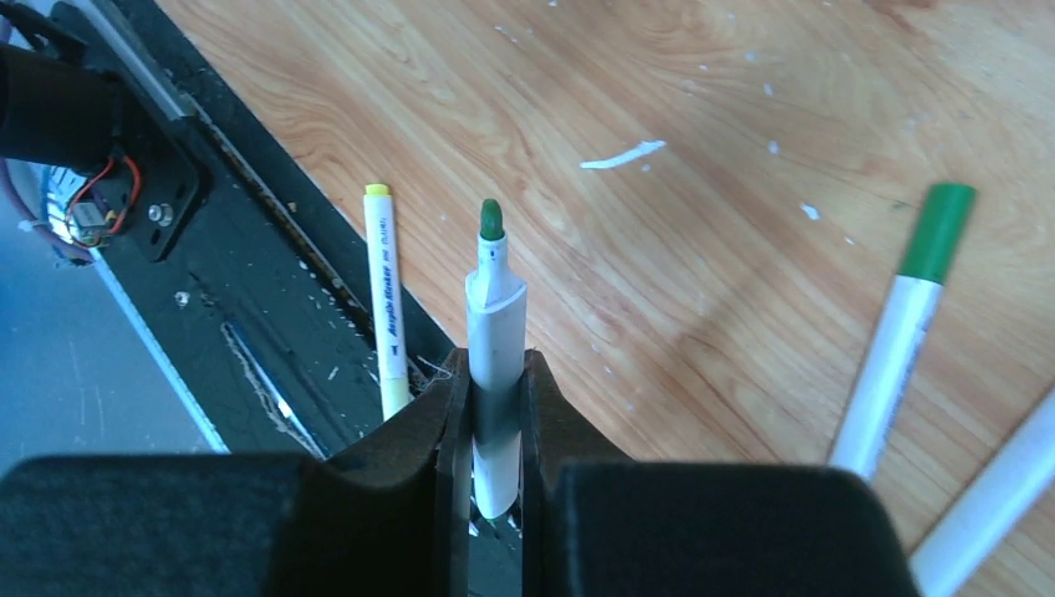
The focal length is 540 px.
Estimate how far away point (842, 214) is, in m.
0.18
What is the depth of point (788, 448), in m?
0.19
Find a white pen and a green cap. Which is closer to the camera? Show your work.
White pen: pixel (495, 291), depth ≈ 10.2 cm
Green cap: pixel (951, 199), depth ≈ 16.1 cm
Compare the depths: 10.2 < 16.1
Closer: white pen
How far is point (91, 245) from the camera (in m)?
0.35
